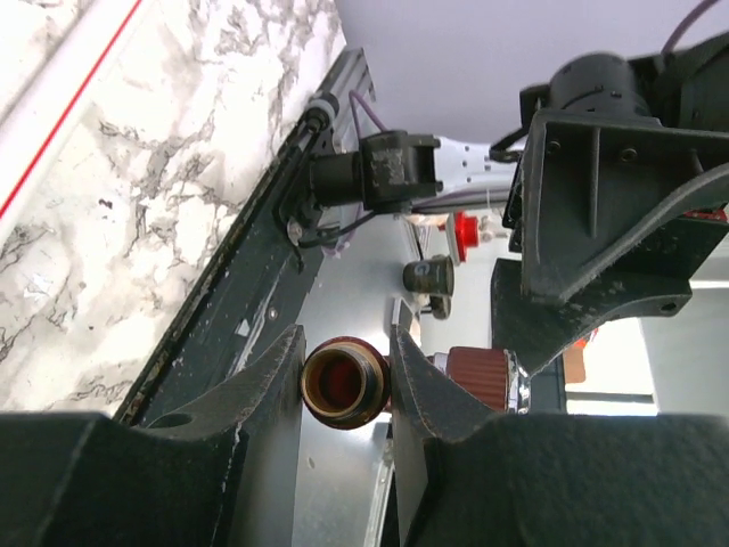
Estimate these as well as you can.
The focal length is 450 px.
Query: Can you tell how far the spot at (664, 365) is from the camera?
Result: Estimated at 2.083 m.
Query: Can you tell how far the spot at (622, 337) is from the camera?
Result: Estimated at 2.247 m.
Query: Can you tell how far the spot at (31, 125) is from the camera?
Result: Estimated at 0.214 m.
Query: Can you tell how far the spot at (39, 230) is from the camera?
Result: Estimated at 0.237 m.
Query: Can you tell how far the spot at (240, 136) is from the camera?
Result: Estimated at 0.414 m.
